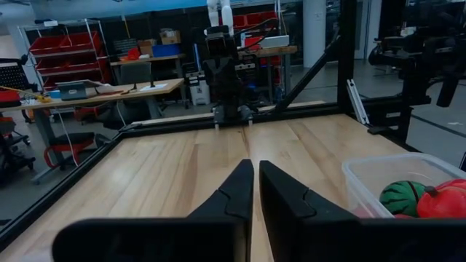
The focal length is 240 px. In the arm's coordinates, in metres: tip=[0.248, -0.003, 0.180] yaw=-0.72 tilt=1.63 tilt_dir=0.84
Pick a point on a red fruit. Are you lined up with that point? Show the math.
Red fruit: at (442, 202)
Spot straight below the gripper: below the image
Gap right in the image ≈ 0.188 m
Gap up in the image ≈ 0.102 m
Image right, in the arm's axes = (cos(yaw), sin(yaw)) = (cos(-0.72), sin(-0.72)) = (0.752, -0.659)
Image up, in the arm's axes = (-sin(yaw), cos(yaw)) = (0.659, 0.752)
Move = gap right * image right + gap up * image up = 0.188 * (0.752, -0.659) + 0.102 * (0.659, 0.752) = (0.209, -0.047) m
Target = tip + move = (0.248, -0.003) + (0.209, -0.047) = (0.457, -0.050) m
Distance to move = sqrt(0.209^2 + (-0.047)^2) = 0.214 m
Lined up (within 0.02 m)? 0.214 >= 0.02, so no
